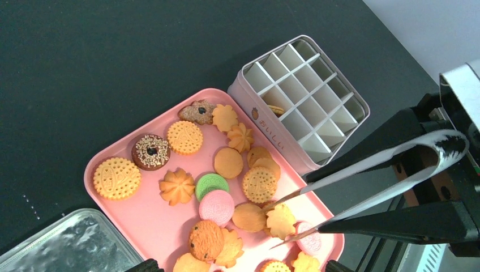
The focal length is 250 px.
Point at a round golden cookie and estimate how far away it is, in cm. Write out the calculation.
Pixel: (117, 175)
Edge pixels: (117, 157), (117, 199)
Apparent span = 199 - 157 = 42 px
True span ≈ 4.7 cm
Depth = focal length * true span / apparent span = 250 * 4.7 / 42 = 28.0 cm
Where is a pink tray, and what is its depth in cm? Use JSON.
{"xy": [154, 224], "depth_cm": 27.7}
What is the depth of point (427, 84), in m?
0.652
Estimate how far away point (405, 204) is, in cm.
44.9
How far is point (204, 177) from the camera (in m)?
0.313
